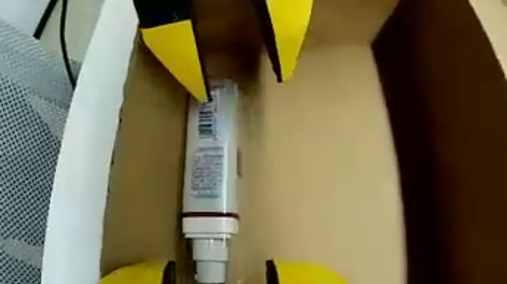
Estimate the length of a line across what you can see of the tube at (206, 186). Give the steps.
True span ≈ 2.6 cm
Opposite edges: (184, 186), (236, 186)
Span in pixels = 236 − 184 = 52 px
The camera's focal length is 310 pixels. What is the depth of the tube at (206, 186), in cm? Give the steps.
Depth = focal length × true span ÷ span in pixels = 310 × 2.6 ÷ 52 = 15.5 cm
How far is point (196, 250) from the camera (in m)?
0.144
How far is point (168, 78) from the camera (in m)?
0.155
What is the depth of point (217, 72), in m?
0.214
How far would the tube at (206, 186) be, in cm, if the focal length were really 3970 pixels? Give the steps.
Depth = focal length × true span ÷ span in pixels = 3970 × 2.6 ÷ 52 = 198.5 cm
